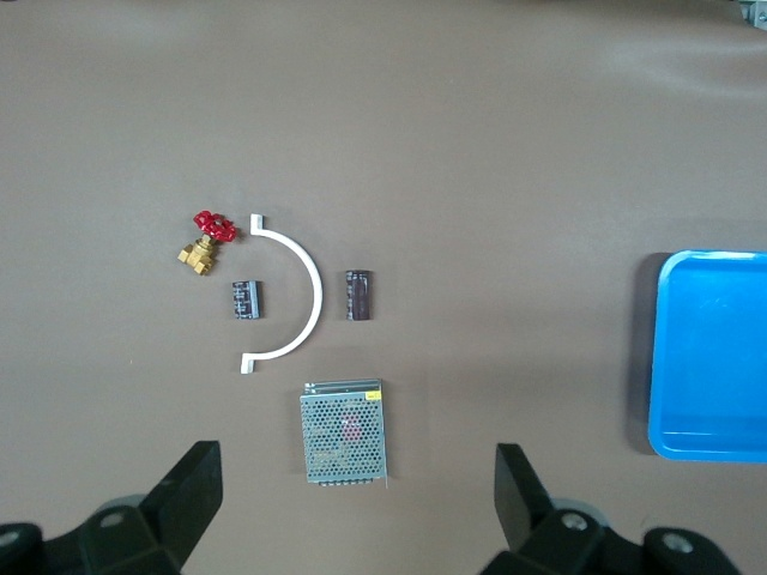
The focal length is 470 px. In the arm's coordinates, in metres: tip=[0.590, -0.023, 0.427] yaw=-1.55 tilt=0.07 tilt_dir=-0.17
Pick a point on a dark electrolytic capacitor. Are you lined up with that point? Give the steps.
Dark electrolytic capacitor: pixel (357, 278)
Going straight down, the gripper lands at: (375, 336)
Error right in the image ≈ -0.019 m
Error up in the image ≈ 0.073 m
Image right, in the arm's axes = (cos(yaw), sin(yaw)) = (cos(-1.55), sin(-1.55)) = (0.021, -1.000)
Image up, in the arm's axes = (-sin(yaw), cos(yaw)) = (1.000, 0.021)
Move = error right · image right + error up · image up = -0.019 · (0.021, -1.000) + 0.073 · (1.000, 0.021) = (0.073, 0.021) m
Target = tip + move = (0.590, -0.023) + (0.073, 0.021) = (0.663, -0.002) m
Length of the move = √(0.073² + 0.021²) = 0.076 m
Lined up (within 0.02 m)? 0.076 ≥ 0.02, so no
